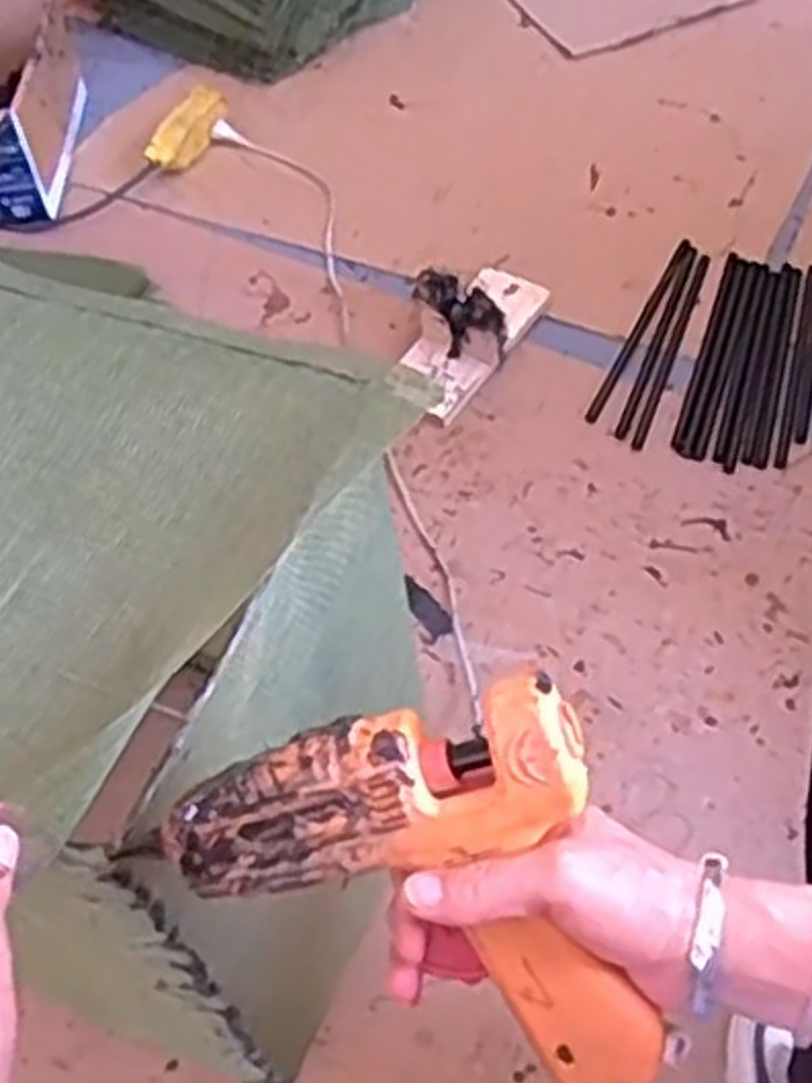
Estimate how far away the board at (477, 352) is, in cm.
118.6
